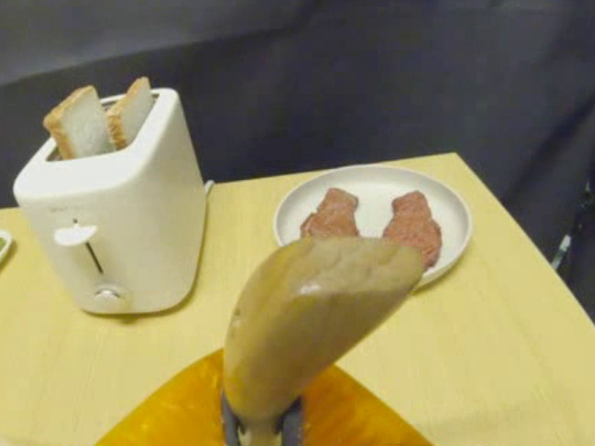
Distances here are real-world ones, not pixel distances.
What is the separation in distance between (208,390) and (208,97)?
56.6cm

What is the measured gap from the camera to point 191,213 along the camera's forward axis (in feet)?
1.400

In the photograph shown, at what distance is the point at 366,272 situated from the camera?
84 mm

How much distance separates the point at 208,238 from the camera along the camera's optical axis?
1.562ft

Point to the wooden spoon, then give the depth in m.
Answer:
[309,321], 0.085 m

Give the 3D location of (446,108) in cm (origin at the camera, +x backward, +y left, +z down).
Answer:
(-65.1, -24.3, -20.1)

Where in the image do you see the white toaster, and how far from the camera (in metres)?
(118, 218), 0.315 metres

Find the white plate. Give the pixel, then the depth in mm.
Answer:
[377, 218], 458 mm

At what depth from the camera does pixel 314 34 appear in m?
0.569

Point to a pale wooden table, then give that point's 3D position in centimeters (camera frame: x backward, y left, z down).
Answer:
(520, 362), at (-29.9, -17.6, 12.7)

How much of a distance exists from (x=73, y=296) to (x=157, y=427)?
32.9cm

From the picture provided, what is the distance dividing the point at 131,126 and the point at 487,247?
0.366m

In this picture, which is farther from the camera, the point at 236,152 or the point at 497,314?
the point at 236,152

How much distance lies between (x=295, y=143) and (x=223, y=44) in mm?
204

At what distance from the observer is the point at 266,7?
1.766 feet

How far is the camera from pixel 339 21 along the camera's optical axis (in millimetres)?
559

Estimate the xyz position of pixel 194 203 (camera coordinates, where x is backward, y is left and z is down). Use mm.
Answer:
(-448, 107, -22)

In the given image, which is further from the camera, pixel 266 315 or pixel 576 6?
pixel 576 6

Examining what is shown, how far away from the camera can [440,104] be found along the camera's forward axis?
646 mm

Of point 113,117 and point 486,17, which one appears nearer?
point 113,117

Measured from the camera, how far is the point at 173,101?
424mm
